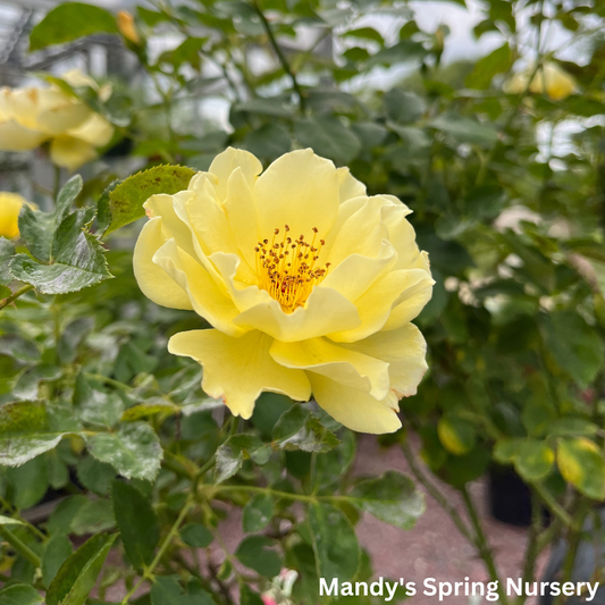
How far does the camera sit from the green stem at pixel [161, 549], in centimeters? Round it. 22
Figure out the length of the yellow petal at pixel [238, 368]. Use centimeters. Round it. 4
